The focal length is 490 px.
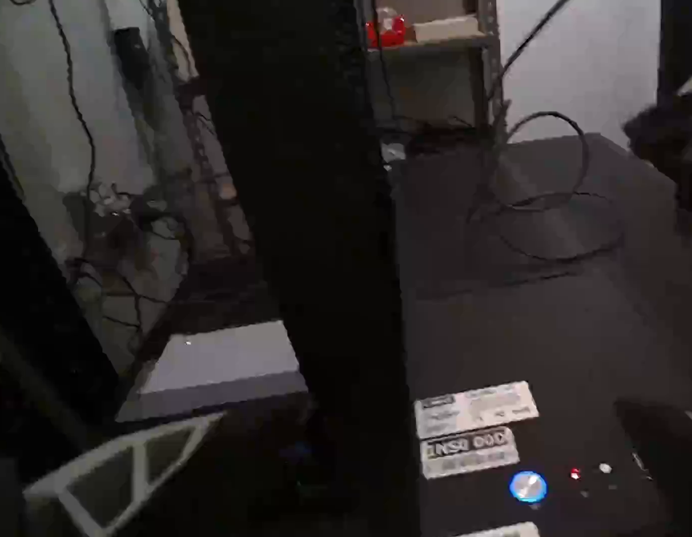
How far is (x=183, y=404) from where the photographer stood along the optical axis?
0.93 meters

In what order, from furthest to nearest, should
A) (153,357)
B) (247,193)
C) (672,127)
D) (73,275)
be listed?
(73,275) > (153,357) > (247,193) > (672,127)

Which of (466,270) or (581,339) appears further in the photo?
(466,270)

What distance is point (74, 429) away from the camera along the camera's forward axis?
479 mm

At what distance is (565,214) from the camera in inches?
18.57

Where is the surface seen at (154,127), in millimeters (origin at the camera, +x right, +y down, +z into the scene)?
(-689, -495, 1816)

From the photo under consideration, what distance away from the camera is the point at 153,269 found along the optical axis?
5.091ft

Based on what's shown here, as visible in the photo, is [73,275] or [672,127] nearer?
[672,127]

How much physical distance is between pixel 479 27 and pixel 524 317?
126.6 cm

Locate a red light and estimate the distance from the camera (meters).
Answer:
(575, 473), 0.221 meters

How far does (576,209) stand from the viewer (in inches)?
18.66

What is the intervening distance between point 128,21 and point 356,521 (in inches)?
66.87

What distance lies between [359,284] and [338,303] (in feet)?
0.12

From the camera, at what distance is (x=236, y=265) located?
149.4 centimetres

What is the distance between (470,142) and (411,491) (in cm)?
113.2

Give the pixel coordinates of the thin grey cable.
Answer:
(552, 212)

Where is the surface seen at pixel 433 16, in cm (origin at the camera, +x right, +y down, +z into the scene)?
(27.0, -84.4, 157.7)

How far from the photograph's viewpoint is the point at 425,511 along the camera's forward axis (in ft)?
0.75

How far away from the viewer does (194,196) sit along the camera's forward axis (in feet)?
6.24

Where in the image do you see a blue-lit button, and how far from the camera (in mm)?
(526, 485), 225 mm
